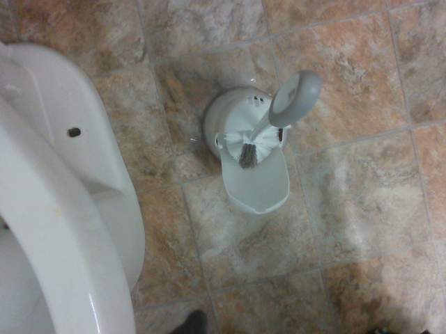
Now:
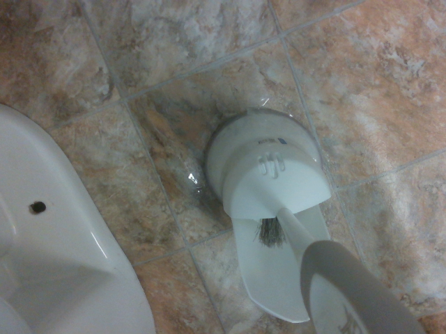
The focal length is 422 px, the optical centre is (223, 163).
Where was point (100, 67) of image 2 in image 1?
[139, 38]
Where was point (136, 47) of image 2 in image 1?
[167, 28]
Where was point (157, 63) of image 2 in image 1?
[180, 42]
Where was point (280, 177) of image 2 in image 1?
[260, 106]
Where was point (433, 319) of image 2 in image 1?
[358, 265]
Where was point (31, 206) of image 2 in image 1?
[69, 130]
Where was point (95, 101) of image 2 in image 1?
[130, 62]
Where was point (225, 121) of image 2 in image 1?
[222, 91]
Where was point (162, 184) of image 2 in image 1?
[169, 131]
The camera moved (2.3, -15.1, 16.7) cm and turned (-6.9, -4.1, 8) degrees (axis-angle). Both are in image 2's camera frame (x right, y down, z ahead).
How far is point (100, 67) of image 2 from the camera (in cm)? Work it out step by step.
In image 1: (139, 38)
Lens distortion: small
With the camera's turn undone = (139, 38) rotated by (6.9, 4.1, -8) degrees = (146, -6)
Shift in y = -6 - 67 = -73 px
Pixels from centre = -6 - 163 = -169 px
Depth = (focal length * move down - pixels from centre * move ahead) / shift = (422 * (-15.1) - (-169) * 16.7) / (-73) = (-6372.2 - (-2822.3)) / (-73) = -3549.9 / (-73) = 48.6 cm
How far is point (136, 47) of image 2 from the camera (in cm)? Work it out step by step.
In image 1: (167, 28)
Lens distortion: small
With the camera's turn undone = (167, 28) rotated by (6.9, 4.1, -8) degrees = (173, -21)
Shift in y = -21 - 47 = -68 px
Pixels from centre = -21 - 163 = -184 px
Depth = (focal length * move down - pixels from centre * move ahead) / shift = (422 * (-15.1) - (-184) * 16.7) / (-68) = (-6372.2 - (-3072.8)) / (-68) = -3299.4 / (-68) = 48.5 cm
